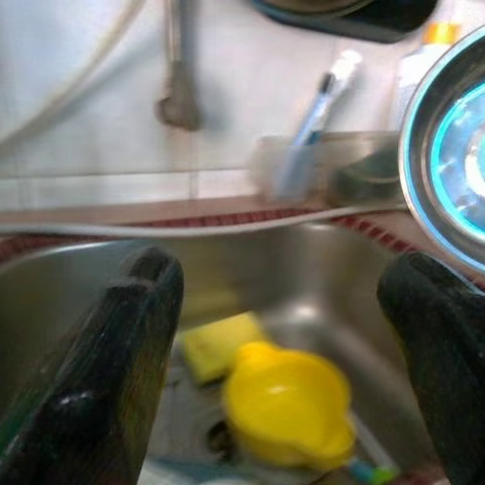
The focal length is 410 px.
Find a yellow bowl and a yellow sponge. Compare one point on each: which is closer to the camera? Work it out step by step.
Yellow bowl: pixel (286, 398), depth ≈ 38.2 cm
Yellow sponge: pixel (210, 346), depth ≈ 46.3 cm
Compare the depths: 38.2 < 46.3
Closer: yellow bowl
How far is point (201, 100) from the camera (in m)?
0.484
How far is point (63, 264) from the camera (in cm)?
39.2
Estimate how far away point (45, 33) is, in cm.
39.3
